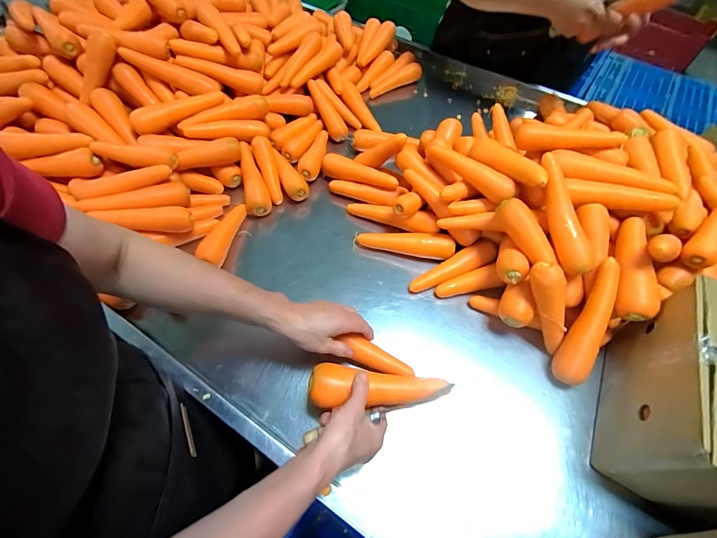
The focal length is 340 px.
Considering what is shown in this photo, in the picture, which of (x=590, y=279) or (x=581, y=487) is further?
(x=590, y=279)

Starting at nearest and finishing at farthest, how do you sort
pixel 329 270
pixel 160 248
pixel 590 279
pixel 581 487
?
pixel 160 248 → pixel 581 487 → pixel 590 279 → pixel 329 270

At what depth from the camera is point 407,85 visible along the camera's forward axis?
1020 millimetres

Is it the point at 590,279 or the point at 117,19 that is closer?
the point at 590,279

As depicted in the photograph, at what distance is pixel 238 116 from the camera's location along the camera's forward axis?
757mm

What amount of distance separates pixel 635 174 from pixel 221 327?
0.750m

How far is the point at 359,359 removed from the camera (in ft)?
1.641

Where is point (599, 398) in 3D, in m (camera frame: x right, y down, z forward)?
(0.379, 0.204, 0.529)

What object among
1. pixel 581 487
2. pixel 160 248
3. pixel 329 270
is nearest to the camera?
pixel 160 248

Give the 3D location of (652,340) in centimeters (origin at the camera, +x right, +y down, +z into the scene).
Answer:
(42.0, 10.2, 48.1)

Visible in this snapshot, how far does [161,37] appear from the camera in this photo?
760 millimetres

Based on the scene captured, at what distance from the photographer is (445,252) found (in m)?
0.637

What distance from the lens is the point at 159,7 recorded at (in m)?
0.840

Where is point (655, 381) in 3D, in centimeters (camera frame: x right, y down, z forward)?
(38.4, 14.5, 43.4)

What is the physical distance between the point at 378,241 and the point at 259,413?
1.180 ft

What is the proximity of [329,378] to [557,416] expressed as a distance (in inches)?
13.99

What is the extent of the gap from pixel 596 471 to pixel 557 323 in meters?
0.208

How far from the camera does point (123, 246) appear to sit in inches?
14.66

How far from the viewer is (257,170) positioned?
73.6 centimetres

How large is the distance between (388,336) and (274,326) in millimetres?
208

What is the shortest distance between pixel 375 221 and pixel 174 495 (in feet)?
1.763

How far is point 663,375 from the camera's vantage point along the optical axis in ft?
1.403

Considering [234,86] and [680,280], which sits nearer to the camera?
[680,280]
